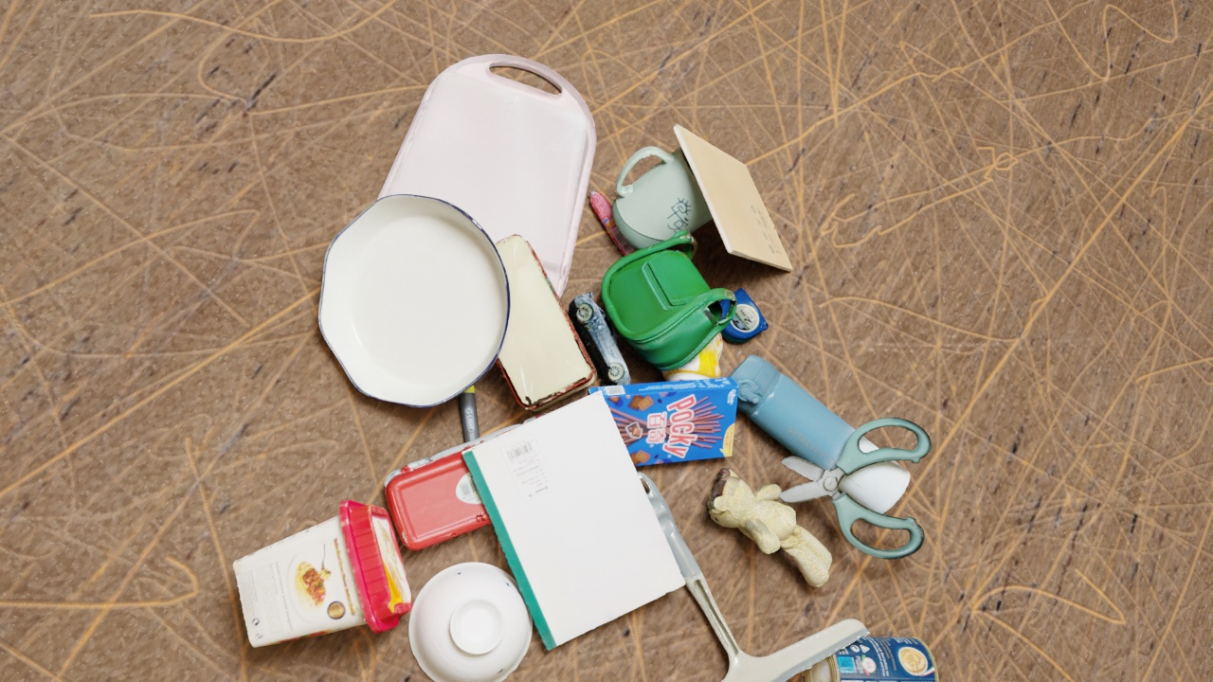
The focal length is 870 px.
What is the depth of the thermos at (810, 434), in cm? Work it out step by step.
Opposite edges: (733, 371), (900, 499)
Real span across the view ≈ 22.9 cm
Span in the image = √((900 - 733)² + (499 - 371)²) = 210 px
Distance from the camera = focal length · real span / span in the image = 870 · 22.9 / 210 = 94.9 cm
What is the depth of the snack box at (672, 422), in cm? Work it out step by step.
Opposite edges: (589, 393), (736, 382)
Real span across the view ≈ 15.3 cm
Span in the image = √((736 - 589)² + (393 - 382)²) = 147 px
Distance from the camera = focal length · real span / span in the image = 870 · 15.3 / 147 = 90.6 cm
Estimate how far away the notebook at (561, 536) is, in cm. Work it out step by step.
Opposite edges: (528, 421), (617, 618)
Real span across the view ≈ 20.9 cm
Span in the image = √((617 - 528)² + (618 - 421)²) = 216 px
Distance from the camera = focal length · real span / span in the image = 870 · 20.9 / 216 = 84.2 cm
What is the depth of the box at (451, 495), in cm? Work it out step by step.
Opposite edges: (389, 474), (520, 424)
Real span across the view ≈ 13.9 cm
Span in the image = √((520 - 389)² + (474 - 424)²) = 140 px
Distance from the camera = focal length · real span / span in the image = 870 · 13.9 / 140 = 86.4 cm
